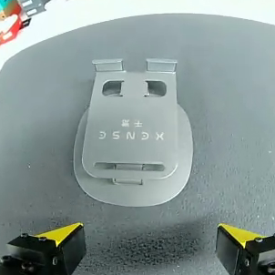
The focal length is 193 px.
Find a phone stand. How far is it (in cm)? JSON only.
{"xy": [131, 139], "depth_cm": 11.6}
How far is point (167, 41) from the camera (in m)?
0.157
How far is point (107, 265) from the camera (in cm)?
11.2
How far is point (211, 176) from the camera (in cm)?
12.8
